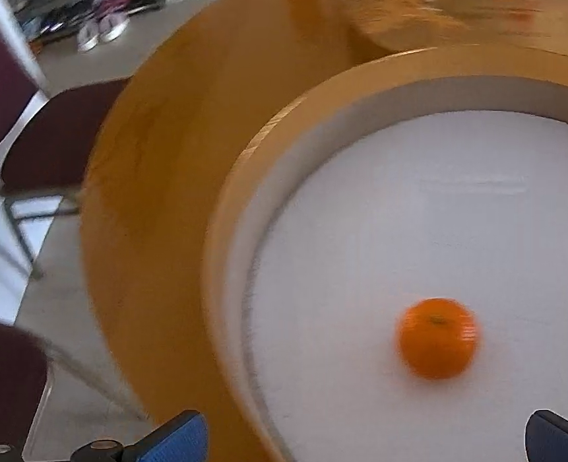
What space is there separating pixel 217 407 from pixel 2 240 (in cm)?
133.6

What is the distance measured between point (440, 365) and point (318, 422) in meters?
0.07

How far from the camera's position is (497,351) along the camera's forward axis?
9.51 inches

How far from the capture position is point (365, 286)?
0.28 meters

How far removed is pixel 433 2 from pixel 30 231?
1413 mm

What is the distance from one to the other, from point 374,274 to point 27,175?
42.22 inches

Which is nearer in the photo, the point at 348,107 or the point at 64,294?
the point at 348,107

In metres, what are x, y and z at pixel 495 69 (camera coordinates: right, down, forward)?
(0.155, -0.128, 0.336)

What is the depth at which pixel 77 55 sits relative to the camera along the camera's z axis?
8.173 feet

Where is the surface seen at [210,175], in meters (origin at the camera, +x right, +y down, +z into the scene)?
(-0.062, -0.047, 0.407)

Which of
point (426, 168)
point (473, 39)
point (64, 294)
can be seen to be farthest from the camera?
point (64, 294)

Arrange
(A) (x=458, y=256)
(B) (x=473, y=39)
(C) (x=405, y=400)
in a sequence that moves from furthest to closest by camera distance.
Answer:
(B) (x=473, y=39) → (A) (x=458, y=256) → (C) (x=405, y=400)

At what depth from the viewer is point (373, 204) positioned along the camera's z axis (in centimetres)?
32.2

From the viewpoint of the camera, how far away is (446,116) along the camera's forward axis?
14.19 inches

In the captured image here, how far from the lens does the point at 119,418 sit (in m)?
1.09

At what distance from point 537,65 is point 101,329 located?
1.234ft

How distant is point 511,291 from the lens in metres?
0.26

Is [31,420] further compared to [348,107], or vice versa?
[31,420]

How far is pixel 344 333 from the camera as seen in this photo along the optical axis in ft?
0.88

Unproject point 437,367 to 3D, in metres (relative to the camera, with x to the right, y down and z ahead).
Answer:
(0.075, 0.067, 0.225)

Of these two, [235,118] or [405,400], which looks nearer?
[405,400]

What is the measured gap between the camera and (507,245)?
11.07 inches

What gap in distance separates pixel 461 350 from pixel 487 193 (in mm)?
132
